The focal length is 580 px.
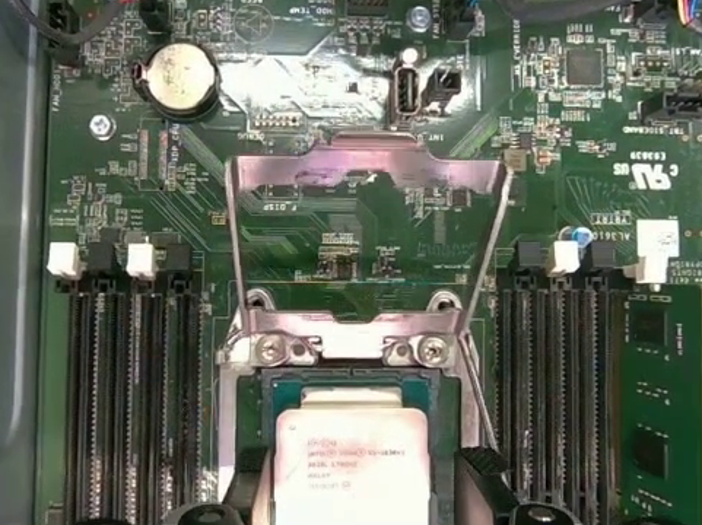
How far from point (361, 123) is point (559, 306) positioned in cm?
8.0

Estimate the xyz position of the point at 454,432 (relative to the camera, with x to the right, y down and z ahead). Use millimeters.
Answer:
(30, 49, 170)

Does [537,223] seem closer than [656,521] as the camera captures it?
No

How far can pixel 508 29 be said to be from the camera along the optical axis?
0.179 meters

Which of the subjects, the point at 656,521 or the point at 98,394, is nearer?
the point at 656,521

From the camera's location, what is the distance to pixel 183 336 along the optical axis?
16.6 centimetres

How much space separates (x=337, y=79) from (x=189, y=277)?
0.074m

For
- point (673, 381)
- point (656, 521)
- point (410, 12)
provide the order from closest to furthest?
point (656, 521)
point (673, 381)
point (410, 12)

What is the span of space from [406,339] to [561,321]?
0.047 m

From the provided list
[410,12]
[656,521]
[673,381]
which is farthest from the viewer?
[410,12]

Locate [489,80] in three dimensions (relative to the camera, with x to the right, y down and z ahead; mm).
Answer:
(43, -56, 178)

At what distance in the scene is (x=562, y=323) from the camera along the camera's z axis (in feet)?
0.570

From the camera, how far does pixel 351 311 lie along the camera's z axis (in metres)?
0.172

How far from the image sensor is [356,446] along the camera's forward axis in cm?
16.3

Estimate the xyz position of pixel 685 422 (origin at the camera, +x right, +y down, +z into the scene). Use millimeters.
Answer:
(84, 40, 149)

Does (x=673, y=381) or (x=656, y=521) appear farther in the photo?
(x=673, y=381)

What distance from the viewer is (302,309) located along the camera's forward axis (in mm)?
171

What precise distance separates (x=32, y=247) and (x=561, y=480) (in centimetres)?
16.8

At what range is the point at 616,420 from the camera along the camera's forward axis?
0.559 ft

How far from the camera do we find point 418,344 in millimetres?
169

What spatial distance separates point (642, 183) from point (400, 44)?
0.086 meters

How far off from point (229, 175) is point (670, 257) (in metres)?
0.136

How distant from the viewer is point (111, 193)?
16.8cm
